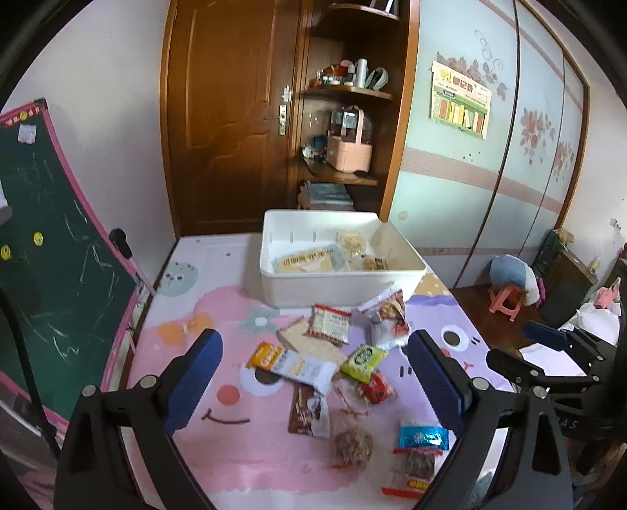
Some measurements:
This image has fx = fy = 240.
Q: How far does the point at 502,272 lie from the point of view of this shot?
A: 1283 mm
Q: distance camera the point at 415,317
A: 442 mm
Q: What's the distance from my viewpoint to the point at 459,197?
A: 1094 mm
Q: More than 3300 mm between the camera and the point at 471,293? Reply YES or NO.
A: NO
